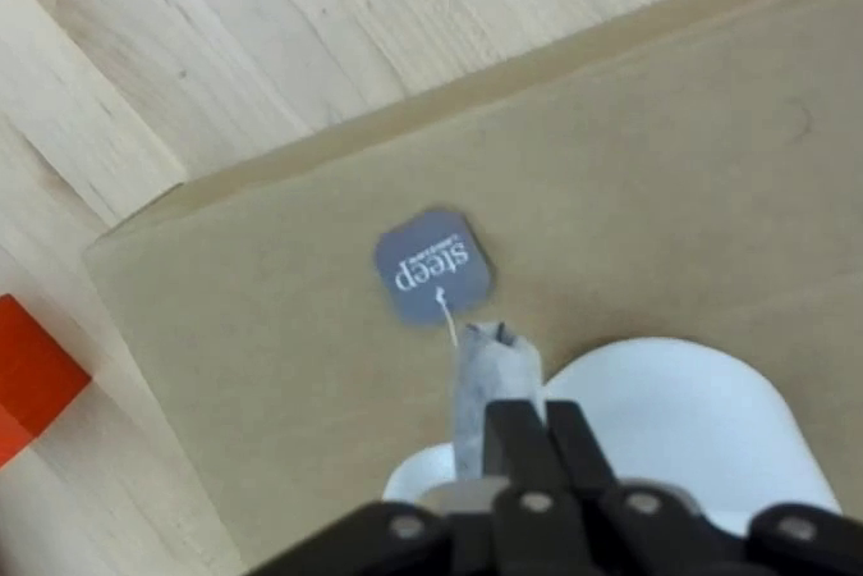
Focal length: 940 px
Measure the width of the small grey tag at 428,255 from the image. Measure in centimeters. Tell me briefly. Just about 2.8cm.
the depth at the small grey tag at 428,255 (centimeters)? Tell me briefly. It's 25.7cm away.
